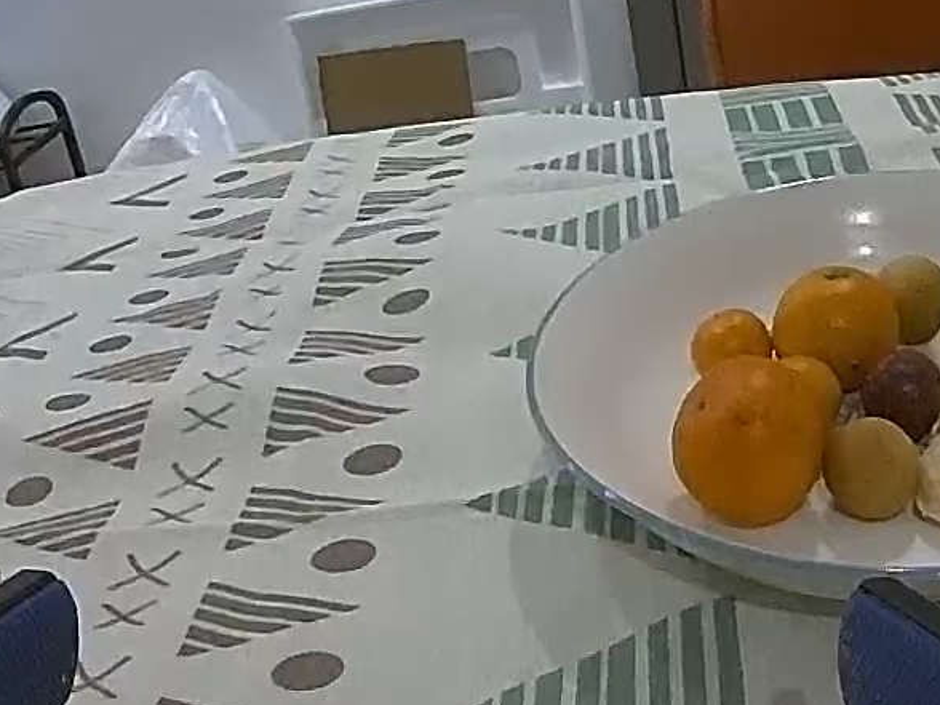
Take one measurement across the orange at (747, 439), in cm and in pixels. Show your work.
True span ≈ 3.9 cm
Edge pixels: (681, 406), (817, 474)
Span in pixels = √((817 − 681)² + (474 − 406)²) = 152 px
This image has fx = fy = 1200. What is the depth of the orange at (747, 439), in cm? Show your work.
Depth = focal length × true span / span in pixels = 1200 × 3.9 / 152 = 30.8 cm
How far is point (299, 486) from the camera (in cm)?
37.1
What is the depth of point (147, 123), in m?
1.845
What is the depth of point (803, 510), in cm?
30.2
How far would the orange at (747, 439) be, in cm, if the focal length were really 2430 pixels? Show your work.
Depth = focal length × true span / span in pixels = 2430 × 3.9 / 152 = 62.3 cm
